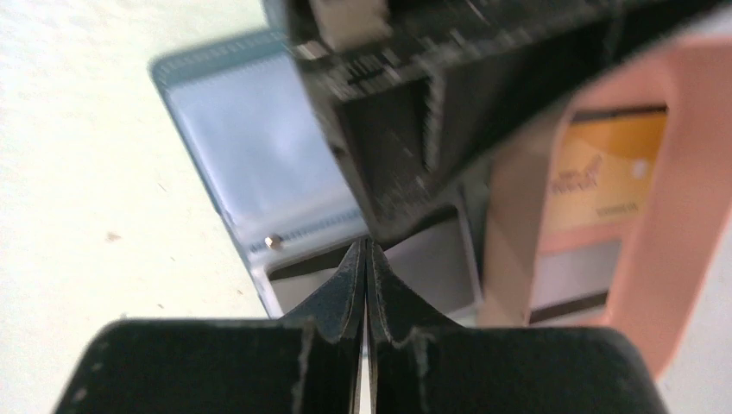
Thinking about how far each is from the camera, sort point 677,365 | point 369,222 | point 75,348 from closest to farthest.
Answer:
point 369,222
point 75,348
point 677,365

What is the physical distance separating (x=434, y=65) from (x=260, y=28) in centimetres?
8.7

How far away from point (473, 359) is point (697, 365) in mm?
381

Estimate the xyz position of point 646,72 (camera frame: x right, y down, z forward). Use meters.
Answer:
(0.125, -0.061, 0.165)

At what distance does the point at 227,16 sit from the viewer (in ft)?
0.41

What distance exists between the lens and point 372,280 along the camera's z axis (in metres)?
0.10

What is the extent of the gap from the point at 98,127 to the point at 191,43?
4.4 centimetres

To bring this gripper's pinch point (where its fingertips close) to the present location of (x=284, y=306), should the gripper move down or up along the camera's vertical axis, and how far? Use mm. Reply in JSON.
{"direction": "down", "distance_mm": 26}

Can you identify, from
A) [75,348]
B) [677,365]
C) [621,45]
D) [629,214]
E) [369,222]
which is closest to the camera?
[621,45]

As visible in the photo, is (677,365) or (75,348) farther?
(677,365)

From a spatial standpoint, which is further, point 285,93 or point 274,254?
point 274,254

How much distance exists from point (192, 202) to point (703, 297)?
33.0 centimetres

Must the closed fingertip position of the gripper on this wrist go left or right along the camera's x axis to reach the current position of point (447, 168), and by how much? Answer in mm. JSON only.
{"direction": "right", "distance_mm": 24}

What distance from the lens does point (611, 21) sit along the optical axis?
74 millimetres

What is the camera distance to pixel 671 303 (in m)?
0.19

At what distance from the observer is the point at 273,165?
14.8 cm

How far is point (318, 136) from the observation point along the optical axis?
0.482 feet

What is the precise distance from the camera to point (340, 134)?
7.8 cm

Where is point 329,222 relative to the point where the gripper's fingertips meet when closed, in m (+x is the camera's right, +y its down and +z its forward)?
(-0.016, -0.010, 0.014)

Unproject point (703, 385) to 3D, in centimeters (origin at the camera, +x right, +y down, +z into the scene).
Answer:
(27.9, 14.9, 30.9)

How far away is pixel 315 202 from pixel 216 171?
4.1 cm

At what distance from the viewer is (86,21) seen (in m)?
0.12

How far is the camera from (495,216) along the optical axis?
16.7cm

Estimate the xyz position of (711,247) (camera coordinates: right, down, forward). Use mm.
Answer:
(158, 19, 170)

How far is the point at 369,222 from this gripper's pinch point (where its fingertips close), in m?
0.03

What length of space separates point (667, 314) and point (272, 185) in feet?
0.70

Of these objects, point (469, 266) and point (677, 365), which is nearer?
point (469, 266)
